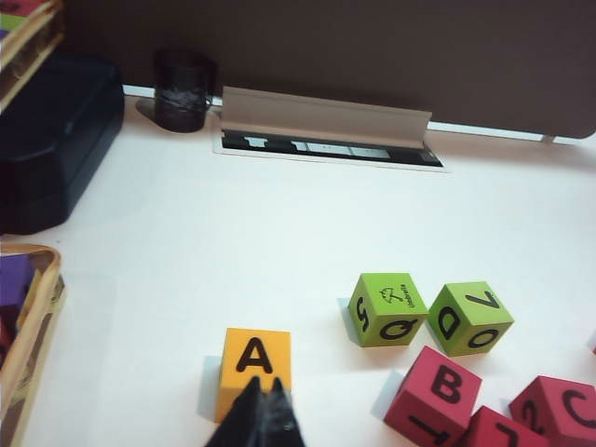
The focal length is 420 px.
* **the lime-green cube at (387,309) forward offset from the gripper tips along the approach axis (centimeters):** 22.9
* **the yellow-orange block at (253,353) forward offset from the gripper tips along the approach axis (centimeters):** 16.4
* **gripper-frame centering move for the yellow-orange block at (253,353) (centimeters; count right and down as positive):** -3.1, +15.7
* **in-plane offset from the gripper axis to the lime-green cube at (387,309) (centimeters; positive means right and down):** +8.0, +17.0
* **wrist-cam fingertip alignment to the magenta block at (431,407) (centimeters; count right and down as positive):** +10.0, +19.0
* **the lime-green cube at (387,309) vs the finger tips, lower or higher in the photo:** higher
